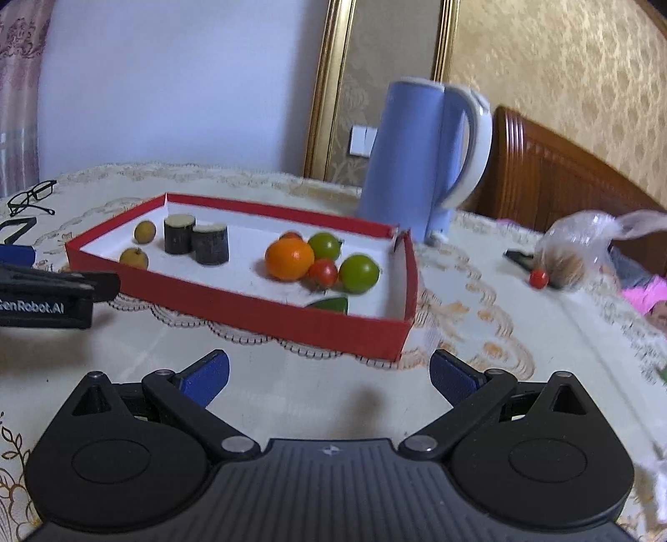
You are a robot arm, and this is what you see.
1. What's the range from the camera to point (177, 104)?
about 33.5 inches
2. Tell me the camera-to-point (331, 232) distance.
about 14.2 inches
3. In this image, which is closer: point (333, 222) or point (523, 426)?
point (523, 426)
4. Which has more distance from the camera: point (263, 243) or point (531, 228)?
point (531, 228)
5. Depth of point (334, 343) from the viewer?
about 8.0 inches
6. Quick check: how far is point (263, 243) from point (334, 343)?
about 7.0 inches
